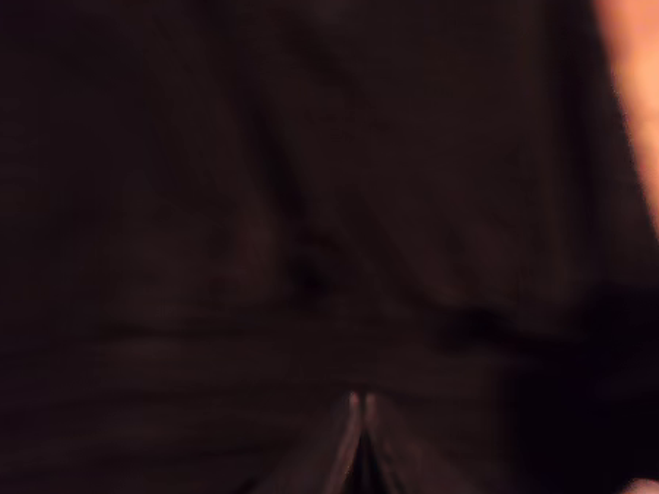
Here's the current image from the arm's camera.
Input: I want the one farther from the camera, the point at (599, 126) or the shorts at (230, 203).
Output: the point at (599, 126)
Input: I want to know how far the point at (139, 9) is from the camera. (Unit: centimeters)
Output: The depth is 24.4 cm.
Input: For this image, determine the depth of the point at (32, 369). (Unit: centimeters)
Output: I'd estimate 18.8 cm.
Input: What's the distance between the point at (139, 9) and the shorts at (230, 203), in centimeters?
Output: Roughly 8.0 cm.
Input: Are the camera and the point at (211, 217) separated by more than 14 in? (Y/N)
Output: N
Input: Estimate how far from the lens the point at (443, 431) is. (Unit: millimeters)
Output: Estimated at 211 mm.
